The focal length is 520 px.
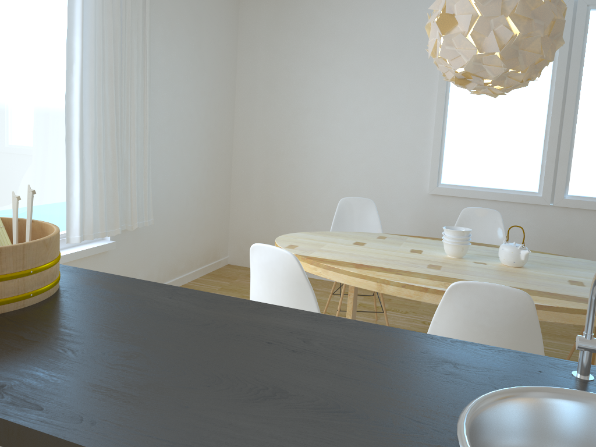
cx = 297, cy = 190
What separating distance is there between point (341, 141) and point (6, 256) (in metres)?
3.74

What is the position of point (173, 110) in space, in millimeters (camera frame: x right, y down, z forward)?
(-971, -627, 4005)

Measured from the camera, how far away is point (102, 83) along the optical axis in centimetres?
312

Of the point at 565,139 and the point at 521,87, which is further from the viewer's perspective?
the point at 565,139

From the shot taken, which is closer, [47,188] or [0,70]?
[0,70]

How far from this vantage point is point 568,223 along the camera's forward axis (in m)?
4.01

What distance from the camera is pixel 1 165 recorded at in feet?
9.03

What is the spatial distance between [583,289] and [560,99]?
209 centimetres

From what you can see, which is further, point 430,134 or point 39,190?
point 430,134

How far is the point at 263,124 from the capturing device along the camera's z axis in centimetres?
485

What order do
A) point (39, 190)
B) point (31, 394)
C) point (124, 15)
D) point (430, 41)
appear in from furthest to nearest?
point (124, 15)
point (39, 190)
point (430, 41)
point (31, 394)

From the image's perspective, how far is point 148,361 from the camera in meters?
0.87

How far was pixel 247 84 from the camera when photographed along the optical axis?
16.0 ft

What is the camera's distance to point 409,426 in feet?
2.39

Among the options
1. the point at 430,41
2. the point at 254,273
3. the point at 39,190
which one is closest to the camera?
the point at 254,273

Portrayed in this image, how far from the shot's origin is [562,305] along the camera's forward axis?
2.06 meters

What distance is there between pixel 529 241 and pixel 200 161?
2797 mm

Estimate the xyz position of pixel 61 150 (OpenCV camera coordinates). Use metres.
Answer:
(-1.43, -0.25, 3.13)

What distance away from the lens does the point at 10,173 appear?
2.81 metres

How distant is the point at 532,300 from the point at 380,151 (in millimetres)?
2926

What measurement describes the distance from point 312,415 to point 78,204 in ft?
8.76

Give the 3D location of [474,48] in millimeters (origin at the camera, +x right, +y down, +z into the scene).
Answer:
(785, -633, 2290)

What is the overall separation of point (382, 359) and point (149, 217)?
3.04 meters
